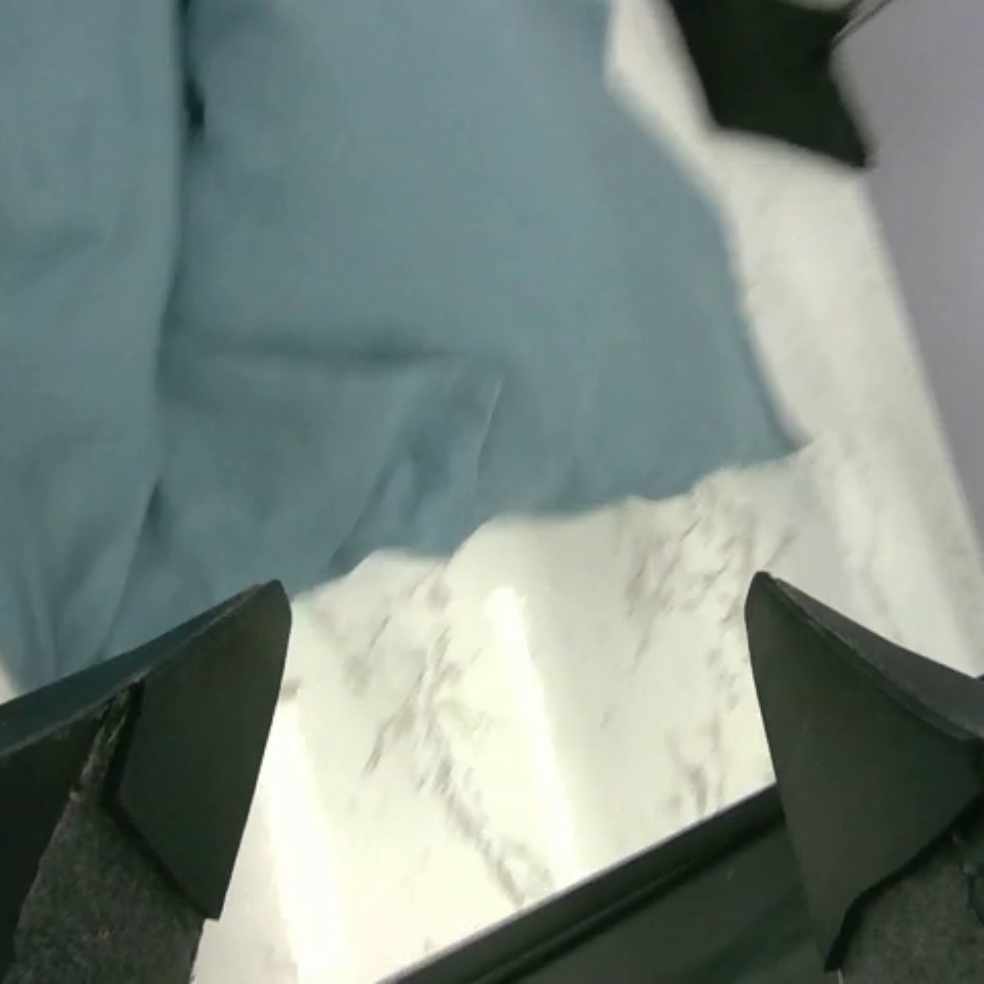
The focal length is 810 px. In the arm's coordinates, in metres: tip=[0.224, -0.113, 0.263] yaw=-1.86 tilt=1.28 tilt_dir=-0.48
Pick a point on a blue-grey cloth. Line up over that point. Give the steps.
Blue-grey cloth: at (402, 302)
Where the gripper would land: (201, 706)
Gap right in the picture: about 0.081 m
Gap up in the picture: about 0.233 m
Picture right, in the arm's axes = (cos(yaw), sin(yaw)) = (cos(-1.86), sin(-1.86)) = (-0.285, -0.958)
Picture up, in the arm's axes = (-sin(yaw), cos(yaw)) = (0.958, -0.285)
Move = gap right * picture right + gap up * picture up = 0.081 * (-0.285, -0.958) + 0.233 * (0.958, -0.285) = (0.200, -0.144) m
Target = tip + move = (0.224, -0.113) + (0.200, -0.144) = (0.424, -0.257) m
Distance to move = sqrt(0.200^2 + (-0.144)^2) = 0.246 m
Lined up already (within 0.02 m)? 0.246 >= 0.02, so no
